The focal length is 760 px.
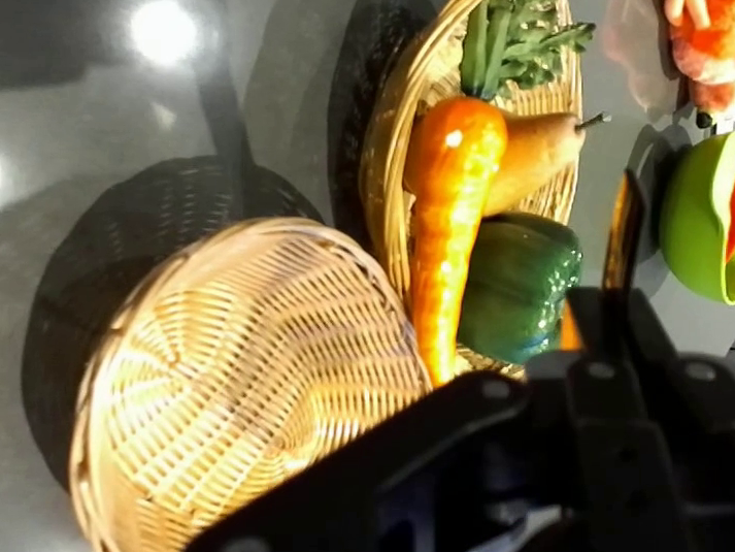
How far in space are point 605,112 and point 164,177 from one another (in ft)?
1.354

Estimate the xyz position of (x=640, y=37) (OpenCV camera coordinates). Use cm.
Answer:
(24.4, -21.4, 64.8)

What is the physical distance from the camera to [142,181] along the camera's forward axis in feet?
1.016

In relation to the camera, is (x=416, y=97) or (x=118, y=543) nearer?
(x=118, y=543)

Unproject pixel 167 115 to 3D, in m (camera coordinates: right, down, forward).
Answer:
(-0.078, -0.064, 0.312)

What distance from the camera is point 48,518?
1.029ft

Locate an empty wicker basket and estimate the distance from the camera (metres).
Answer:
(233, 377), 0.354 metres

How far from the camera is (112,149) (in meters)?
0.298

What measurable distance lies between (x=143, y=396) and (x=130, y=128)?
0.107 metres

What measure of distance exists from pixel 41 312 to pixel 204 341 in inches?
2.68

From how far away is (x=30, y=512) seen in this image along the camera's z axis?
12.09 inches

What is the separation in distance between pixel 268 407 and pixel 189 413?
0.135 ft

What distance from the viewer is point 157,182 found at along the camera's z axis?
1.031 feet

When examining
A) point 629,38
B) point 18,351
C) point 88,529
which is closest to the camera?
point 88,529

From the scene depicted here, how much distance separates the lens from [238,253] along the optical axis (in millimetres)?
301

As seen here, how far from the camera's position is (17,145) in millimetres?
272

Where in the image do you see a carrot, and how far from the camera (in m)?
[450,210], 0.337 m

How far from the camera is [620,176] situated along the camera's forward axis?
68.0cm

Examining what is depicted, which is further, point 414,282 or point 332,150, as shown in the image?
point 332,150
